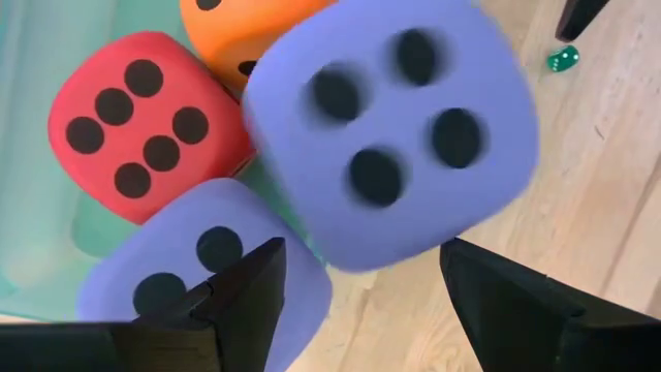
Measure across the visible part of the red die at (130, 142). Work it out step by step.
Actual size: about 8.1 cm
Edge pixels: (82, 188), (208, 72)
Size in pixels = sqrt((208 - 82)^2 + (188 - 72)^2) = 171 px
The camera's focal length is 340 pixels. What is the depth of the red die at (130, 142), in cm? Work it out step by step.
Depth = focal length * actual size / size in pixels = 340 * 8.1 / 171 = 16.1 cm
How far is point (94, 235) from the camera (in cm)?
23.7
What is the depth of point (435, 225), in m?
0.095
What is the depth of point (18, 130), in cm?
22.2
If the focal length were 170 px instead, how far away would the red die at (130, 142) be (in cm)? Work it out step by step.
Depth = focal length * actual size / size in pixels = 170 * 8.1 / 171 = 8.1 cm
